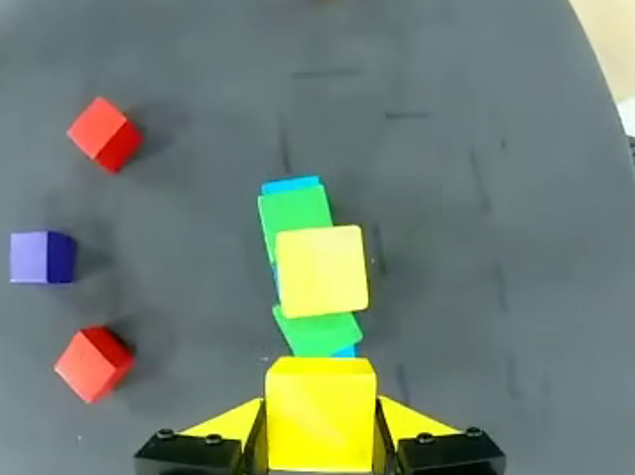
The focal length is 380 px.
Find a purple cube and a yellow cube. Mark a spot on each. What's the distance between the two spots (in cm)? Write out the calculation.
Purple cube: pixel (43, 257), depth ≈ 16.3 cm
Yellow cube: pixel (319, 260), depth ≈ 13.1 cm
Offset in the image plane ≈ 15.5 cm
Depth offset = 16.3 - 13.1 = 3.2 cm
Distance = √(offset in the image plane² + depth offset²) = √(15.5² + 3.2²) = 15.8 cm
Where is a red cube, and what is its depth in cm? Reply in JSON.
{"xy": [105, 136], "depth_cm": 17.4}
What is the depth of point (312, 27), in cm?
23.2
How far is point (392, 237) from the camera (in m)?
0.23
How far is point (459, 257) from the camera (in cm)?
23.7
